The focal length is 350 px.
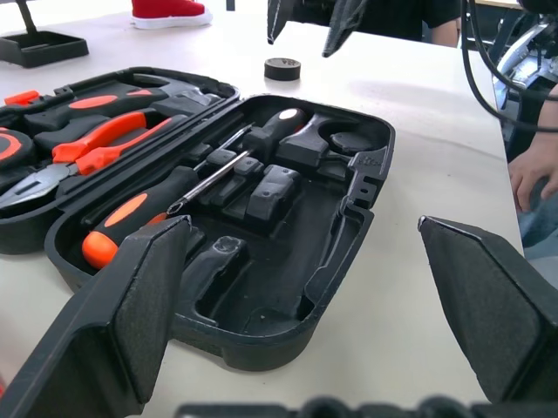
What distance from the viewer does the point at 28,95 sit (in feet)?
0.986

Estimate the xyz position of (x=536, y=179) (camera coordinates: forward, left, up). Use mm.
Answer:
(594, -449, 54)

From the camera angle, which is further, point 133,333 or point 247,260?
point 247,260

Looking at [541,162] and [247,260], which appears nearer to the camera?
[247,260]

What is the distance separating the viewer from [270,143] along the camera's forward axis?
0.863ft

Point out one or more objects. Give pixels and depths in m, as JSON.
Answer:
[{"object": "tape roll", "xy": [283, 67], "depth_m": 0.457}]

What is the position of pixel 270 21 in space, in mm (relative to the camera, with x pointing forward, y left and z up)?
(236, 6, 131)

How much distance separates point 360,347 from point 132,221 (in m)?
0.131

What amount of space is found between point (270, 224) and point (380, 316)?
7.8 cm

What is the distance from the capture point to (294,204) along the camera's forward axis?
0.749 ft

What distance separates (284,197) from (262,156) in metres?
0.056

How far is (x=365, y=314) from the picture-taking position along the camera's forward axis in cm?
17.2

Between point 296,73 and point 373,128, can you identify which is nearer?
point 373,128

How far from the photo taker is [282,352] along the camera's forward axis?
137 millimetres

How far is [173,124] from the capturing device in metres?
0.266

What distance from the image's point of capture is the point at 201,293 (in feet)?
0.502

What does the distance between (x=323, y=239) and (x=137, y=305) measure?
0.148 meters

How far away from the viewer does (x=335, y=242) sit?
179mm
